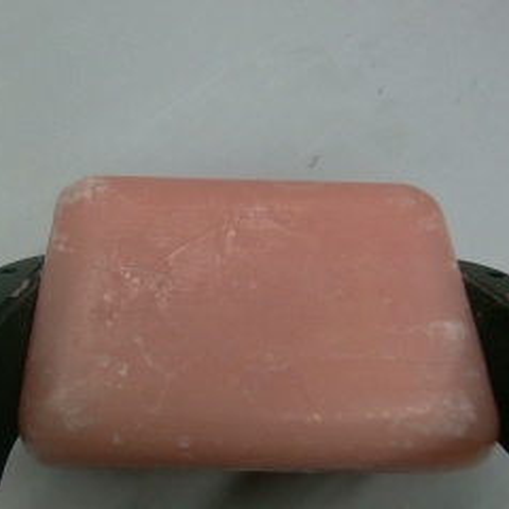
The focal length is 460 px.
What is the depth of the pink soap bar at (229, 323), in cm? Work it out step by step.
Real span ≈ 7.1 cm
Edges: (37, 319), (473, 330)
Apparent span = √((473 - 37)² + (330 - 319)²) = 436 px
Depth = focal length · real span / apparent span = 460 · 7.1 / 436 = 7.5 cm
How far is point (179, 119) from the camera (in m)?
0.14
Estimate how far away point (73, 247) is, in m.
0.08
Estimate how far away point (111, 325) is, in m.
0.07
